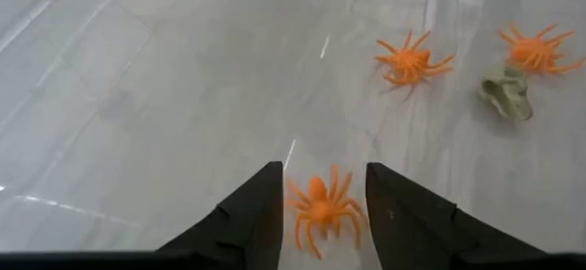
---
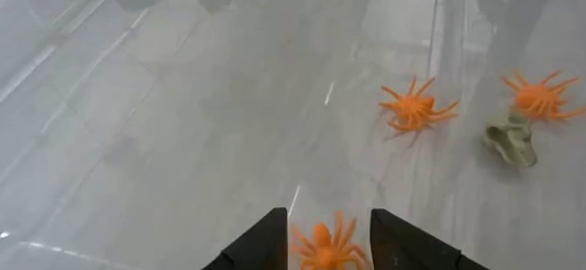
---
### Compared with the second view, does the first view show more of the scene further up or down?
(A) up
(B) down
B

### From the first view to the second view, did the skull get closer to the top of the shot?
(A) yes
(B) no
B

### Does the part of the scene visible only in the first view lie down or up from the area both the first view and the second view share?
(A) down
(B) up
A

